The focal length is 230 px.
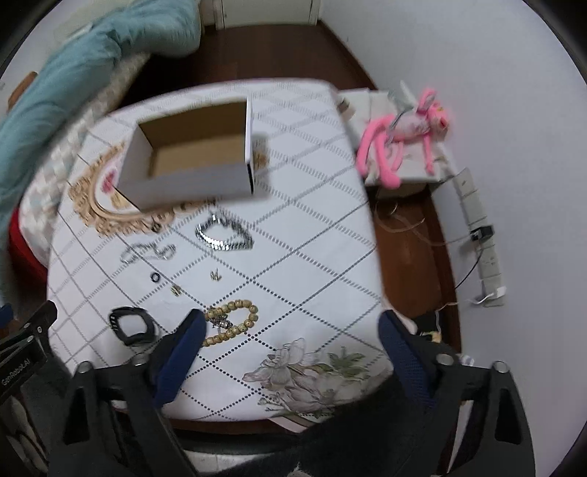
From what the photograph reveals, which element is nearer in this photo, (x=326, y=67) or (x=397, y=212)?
(x=397, y=212)

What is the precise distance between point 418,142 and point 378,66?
23.50 inches

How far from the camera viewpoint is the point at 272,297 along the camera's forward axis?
9.81 inches

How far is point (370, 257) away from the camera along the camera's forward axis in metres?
0.270

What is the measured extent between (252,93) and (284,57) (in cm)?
122.4

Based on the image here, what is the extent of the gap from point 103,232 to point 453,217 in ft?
3.055

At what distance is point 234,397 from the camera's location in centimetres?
21.3

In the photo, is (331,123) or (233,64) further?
(233,64)

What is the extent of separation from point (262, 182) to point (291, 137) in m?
0.094

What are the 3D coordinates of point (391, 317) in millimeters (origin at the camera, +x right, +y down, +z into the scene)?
(47, 32, 95)

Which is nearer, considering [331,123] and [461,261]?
[331,123]

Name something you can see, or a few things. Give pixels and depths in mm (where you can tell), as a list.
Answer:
- black band (131,325)
- silver bracelet (223,235)
- white patterned table (311,238): 272 mm
- pink plush toy (403,135): 627 mm
- teal duvet (72,73)
- small black ring (156,276)

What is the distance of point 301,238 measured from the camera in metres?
0.271

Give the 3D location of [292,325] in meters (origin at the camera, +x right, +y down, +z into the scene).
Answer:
(0.000, 0.085, 0.242)

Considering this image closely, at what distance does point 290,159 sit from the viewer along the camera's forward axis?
0.304 meters

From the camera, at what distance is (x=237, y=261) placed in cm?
25.8

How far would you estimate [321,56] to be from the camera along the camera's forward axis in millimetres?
1130

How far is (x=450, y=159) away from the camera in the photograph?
23.01 inches
